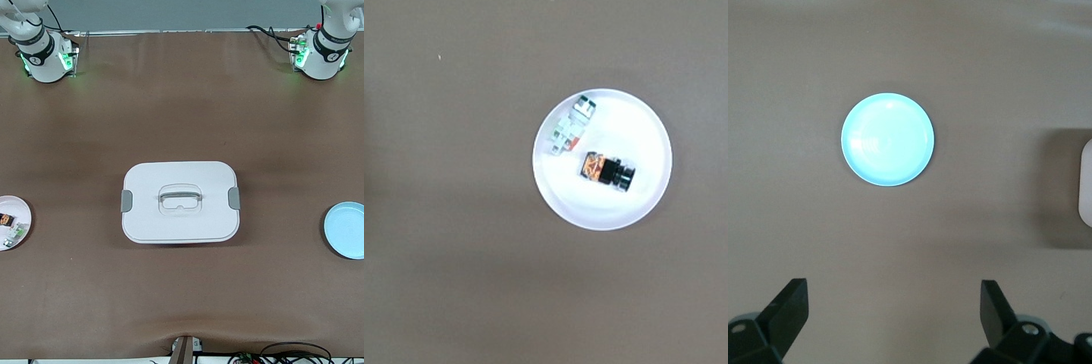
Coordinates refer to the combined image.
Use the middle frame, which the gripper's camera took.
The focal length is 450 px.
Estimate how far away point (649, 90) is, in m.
0.586
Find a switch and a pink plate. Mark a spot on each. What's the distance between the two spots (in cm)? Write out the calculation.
Switch: at (608, 172), depth ~ 58.4 cm
Pink plate: at (649, 195), depth ~ 60.8 cm
Difference in the image plane ~ 6.3 cm
Depth difference = 60.8 - 58.4 = 2.4 cm
Straight-line distance = sqrt(difference in the image plane**2 + depth difference**2) = sqrt(6.3**2 + 2.4**2) = 6.7 cm
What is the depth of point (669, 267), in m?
0.631
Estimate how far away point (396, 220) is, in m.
0.644
